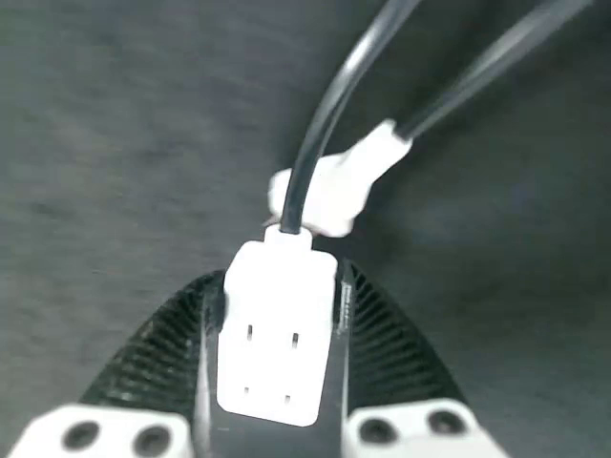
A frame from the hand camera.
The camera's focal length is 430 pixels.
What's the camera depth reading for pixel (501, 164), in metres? The depth is 0.13 meters.
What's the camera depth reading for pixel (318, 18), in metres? The depth is 0.11 meters.
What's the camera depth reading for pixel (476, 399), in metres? The depth is 0.19 meters.
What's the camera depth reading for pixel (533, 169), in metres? The depth is 0.13 meters.
